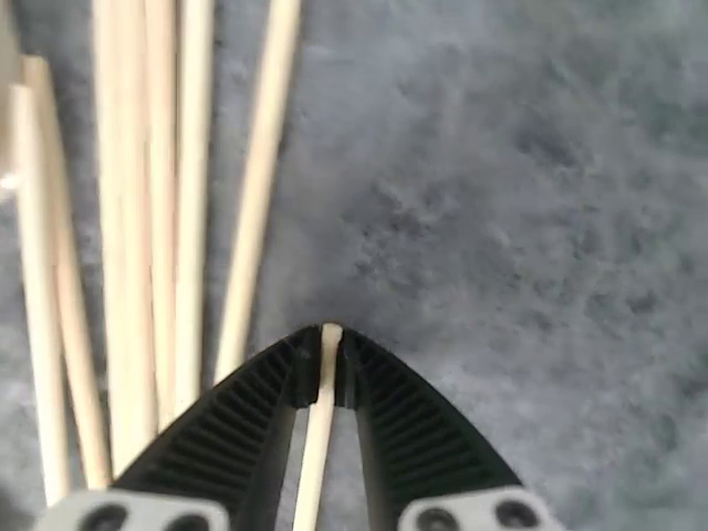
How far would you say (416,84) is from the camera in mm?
106

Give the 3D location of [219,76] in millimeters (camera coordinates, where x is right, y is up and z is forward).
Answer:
(-32, 42, 110)

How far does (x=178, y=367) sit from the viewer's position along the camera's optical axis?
121 mm

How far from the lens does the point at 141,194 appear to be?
0.112 metres

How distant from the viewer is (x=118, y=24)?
4.12 inches

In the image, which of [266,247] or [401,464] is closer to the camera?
[401,464]

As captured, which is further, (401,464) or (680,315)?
(680,315)

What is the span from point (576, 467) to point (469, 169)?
3.06 inches

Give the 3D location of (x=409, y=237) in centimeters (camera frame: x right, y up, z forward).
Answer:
(1.0, 0.7, 11.4)

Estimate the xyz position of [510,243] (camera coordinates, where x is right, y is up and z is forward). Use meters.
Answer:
(0.033, 0.005, 0.112)

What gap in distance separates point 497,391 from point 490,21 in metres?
0.082

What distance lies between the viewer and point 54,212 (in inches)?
4.52

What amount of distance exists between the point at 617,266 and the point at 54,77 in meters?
0.133

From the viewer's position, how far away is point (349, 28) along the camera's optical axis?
0.105m

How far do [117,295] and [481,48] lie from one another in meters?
0.099

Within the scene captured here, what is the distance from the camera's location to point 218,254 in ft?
0.390

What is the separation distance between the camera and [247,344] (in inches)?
4.87

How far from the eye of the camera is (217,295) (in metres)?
0.121

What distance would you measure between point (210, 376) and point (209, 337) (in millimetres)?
10

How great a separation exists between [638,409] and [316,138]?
0.098m
